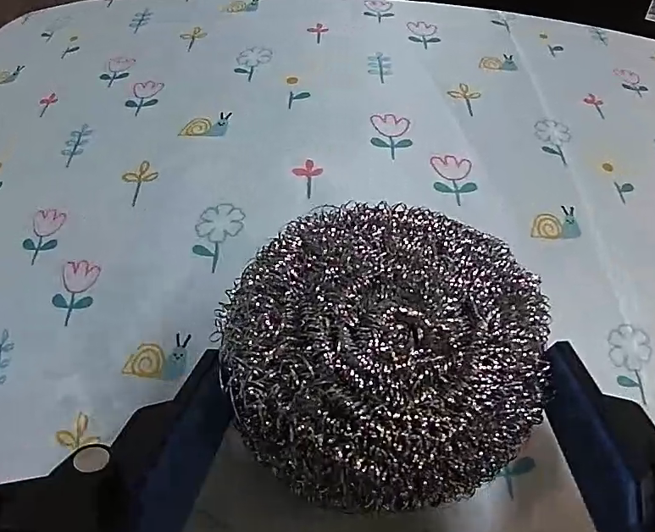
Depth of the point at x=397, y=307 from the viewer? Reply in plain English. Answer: Depth: 10.9 centimetres.
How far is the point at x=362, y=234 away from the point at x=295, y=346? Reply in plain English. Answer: I'd say 3.2 centimetres.
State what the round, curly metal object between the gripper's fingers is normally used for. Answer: It is normally used for scrubbing stuck-on food and grime off pots and pans.
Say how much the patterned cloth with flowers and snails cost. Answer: I can't tell what the cloth cost from the photo.
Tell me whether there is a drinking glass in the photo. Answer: No, there is no drinking glass in view.
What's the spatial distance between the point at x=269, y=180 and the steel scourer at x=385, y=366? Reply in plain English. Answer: Estimated: 9.9 centimetres.
